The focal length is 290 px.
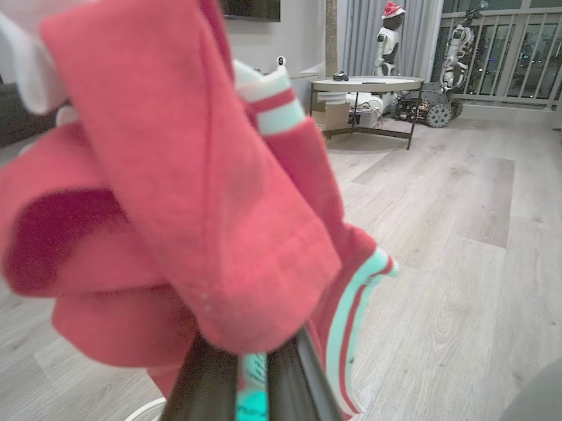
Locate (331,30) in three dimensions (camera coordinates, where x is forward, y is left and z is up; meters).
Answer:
(2.684, -0.447, 1.615)

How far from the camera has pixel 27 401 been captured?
22.90 inches

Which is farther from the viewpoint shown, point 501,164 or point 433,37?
point 433,37

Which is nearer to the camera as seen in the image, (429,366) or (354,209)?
(429,366)

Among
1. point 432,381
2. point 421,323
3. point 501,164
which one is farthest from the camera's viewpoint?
point 501,164

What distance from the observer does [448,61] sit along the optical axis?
9.166 ft

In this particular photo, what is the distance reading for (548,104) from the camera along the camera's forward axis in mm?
3012

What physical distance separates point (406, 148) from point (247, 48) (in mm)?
1427

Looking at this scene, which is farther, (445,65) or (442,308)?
(445,65)

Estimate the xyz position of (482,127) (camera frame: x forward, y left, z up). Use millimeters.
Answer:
(2876, -1842, 762)

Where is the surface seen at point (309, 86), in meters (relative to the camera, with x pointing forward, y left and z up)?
(2.361, -0.222, 0.982)

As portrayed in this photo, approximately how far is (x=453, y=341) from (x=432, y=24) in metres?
3.426

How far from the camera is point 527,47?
297.1cm

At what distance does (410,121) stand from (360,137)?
2.562ft

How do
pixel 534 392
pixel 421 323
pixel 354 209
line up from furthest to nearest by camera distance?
pixel 354 209 > pixel 421 323 > pixel 534 392

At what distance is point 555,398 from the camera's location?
0.354m

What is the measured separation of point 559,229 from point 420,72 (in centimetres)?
263.5

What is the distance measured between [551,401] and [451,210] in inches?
45.88

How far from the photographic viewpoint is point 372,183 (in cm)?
168.5

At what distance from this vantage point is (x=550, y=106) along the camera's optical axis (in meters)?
2.995

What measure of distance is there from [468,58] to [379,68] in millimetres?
778

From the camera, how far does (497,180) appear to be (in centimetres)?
170.4

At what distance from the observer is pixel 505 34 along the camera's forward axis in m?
3.029
